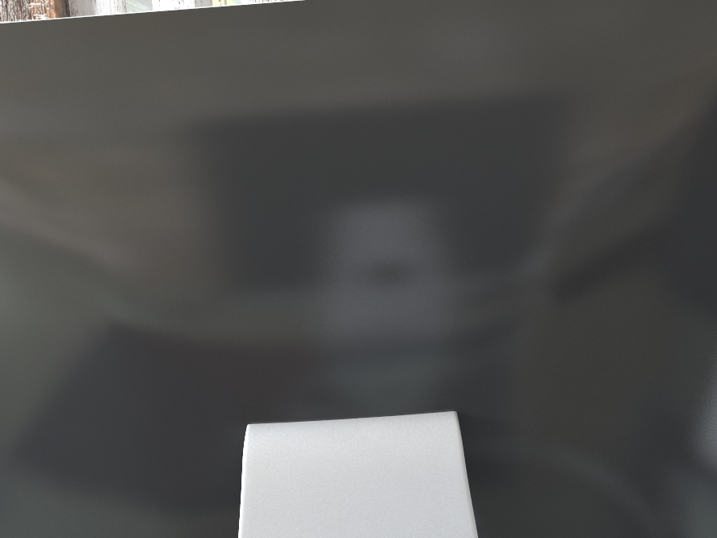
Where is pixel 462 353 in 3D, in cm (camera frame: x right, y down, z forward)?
(5, 4, 35)

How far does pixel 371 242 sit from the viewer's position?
335mm

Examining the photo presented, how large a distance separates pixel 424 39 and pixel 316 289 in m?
0.13

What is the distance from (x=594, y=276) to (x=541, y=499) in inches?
5.0

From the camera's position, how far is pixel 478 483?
0.38m

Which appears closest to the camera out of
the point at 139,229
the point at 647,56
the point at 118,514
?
the point at 647,56

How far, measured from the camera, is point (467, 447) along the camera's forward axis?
1.21 feet

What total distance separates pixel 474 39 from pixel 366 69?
0.16 ft

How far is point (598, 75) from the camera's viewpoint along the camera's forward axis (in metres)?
0.31

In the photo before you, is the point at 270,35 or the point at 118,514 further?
the point at 118,514

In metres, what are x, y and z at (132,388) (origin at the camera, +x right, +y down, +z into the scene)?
(-0.11, 0.06, 0.36)

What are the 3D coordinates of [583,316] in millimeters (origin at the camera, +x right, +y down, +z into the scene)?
(109, 23, 346)

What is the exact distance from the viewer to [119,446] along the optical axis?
38cm

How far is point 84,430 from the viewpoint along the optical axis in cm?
38

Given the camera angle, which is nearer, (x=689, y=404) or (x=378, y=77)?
(x=378, y=77)

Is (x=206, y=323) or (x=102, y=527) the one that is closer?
(x=206, y=323)

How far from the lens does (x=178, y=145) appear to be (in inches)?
12.9

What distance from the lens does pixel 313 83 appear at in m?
0.32

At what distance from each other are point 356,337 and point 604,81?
17 cm

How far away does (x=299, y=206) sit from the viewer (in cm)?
33

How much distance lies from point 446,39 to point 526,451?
0.21 m

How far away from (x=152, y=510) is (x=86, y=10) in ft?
4.27

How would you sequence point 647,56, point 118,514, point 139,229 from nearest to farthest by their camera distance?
point 647,56, point 139,229, point 118,514
